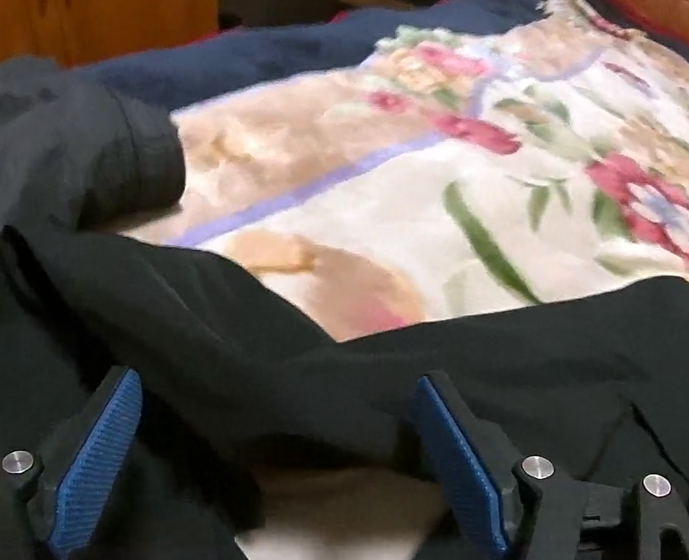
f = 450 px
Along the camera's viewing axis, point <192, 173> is 32.1 cm out.
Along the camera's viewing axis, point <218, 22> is 95.9 cm out.
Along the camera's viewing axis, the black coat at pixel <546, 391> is 19.3 cm out.
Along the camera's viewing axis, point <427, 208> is 32.8 cm out.
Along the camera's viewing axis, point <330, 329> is 24.4 cm out.
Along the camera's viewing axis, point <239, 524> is 17.6 cm out.
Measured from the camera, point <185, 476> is 15.2 cm away.
